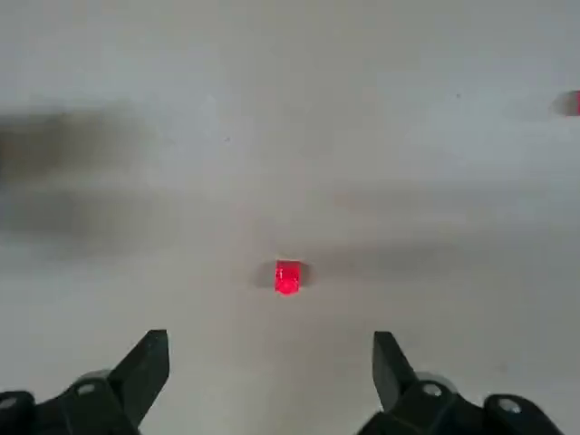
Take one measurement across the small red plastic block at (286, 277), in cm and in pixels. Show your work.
Actual size: about 3.0 cm
Edges: (274, 277), (299, 278)
Size in the image = sqrt((299 - 274)^2 + (278 - 277)^2) = 25 px
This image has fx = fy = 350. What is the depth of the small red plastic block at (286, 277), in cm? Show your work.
Depth = focal length * actual size / size in the image = 350 * 3.0 / 25 = 42.0 cm
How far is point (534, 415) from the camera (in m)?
0.085
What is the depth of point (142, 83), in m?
0.433
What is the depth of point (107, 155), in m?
0.446
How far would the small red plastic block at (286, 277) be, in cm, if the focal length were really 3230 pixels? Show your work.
Depth = focal length * actual size / size in the image = 3230 * 3.0 / 25 = 387.6 cm
